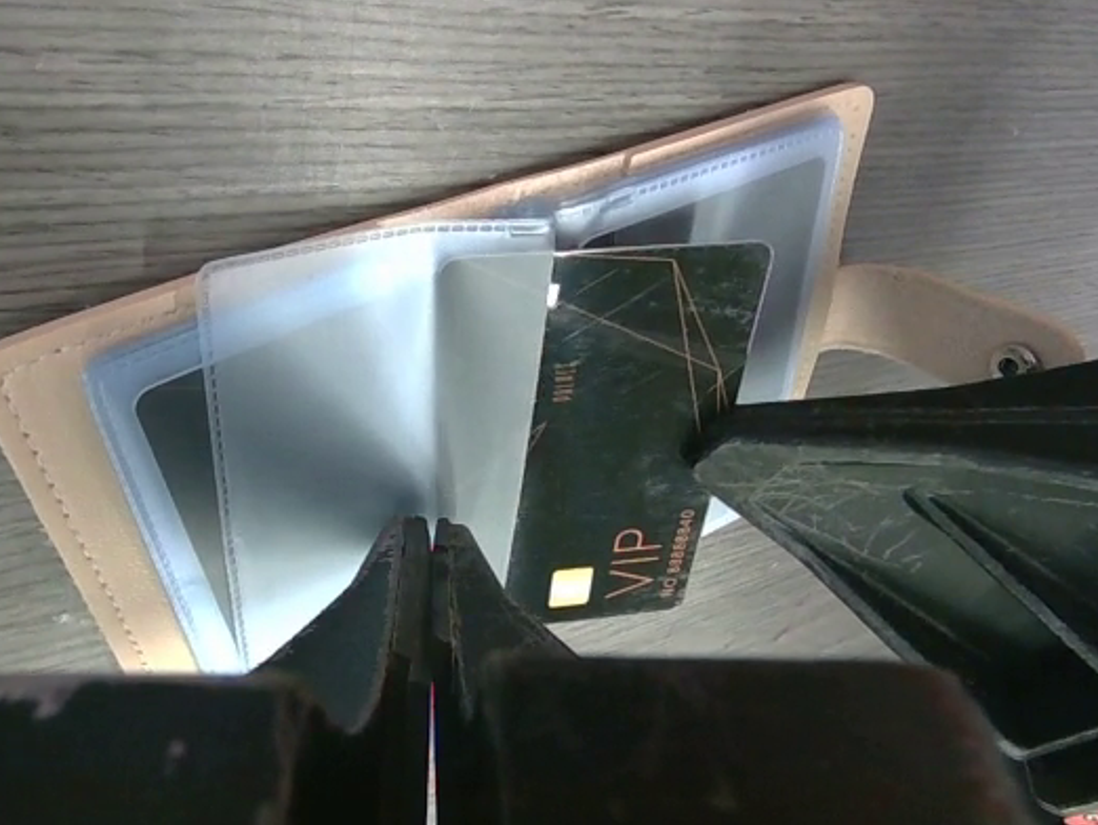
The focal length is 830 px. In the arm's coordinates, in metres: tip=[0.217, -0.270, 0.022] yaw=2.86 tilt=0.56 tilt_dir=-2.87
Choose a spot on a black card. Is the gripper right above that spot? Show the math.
Black card: at (623, 453)
Going straight down, the gripper lands at: (401, 503)
Gap right in the image ≈ 0.036 m
Gap up in the image ≈ 0.012 m
Image right, in the arm's axes = (cos(yaw), sin(yaw)) = (cos(2.86), sin(2.86)) = (-0.961, 0.278)
Image up, in the arm's axes = (-sin(yaw), cos(yaw)) = (-0.278, -0.961)
Move = gap right × image right + gap up × image up = 0.036 × (-0.961, 0.278) + 0.012 × (-0.278, -0.961) = (-0.038, -0.002) m
Target = tip + move = (0.217, -0.270) + (-0.038, -0.002) = (0.179, -0.272) m
Distance to move = √((-0.038)² + (-0.002)²) = 0.038 m
Lined up (within 0.02 m)? 0.038 ≥ 0.02, so no
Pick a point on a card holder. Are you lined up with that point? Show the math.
Card holder: at (76, 472)
Going straight down, the gripper lands at: (401, 503)
Gap right in the image ≈ -0.052 m
Gap up in the image ≈ 0.030 m
Image right, in the arm's axes = (cos(yaw), sin(yaw)) = (cos(2.86), sin(2.86)) = (-0.961, 0.278)
Image up, in the arm's axes = (-sin(yaw), cos(yaw)) = (-0.278, -0.961)
Move = gap right × image right + gap up × image up = -0.052 × (-0.961, 0.278) + 0.030 × (-0.278, -0.961) = (0.042, -0.043) m
Target = tip + move = (0.217, -0.270) + (0.042, -0.043) = (0.259, -0.313) m
Distance to move = √(0.042² + (-0.043)²) = 0.060 m
Lined up (within 0.02 m)? 0.060 ≥ 0.02, so no
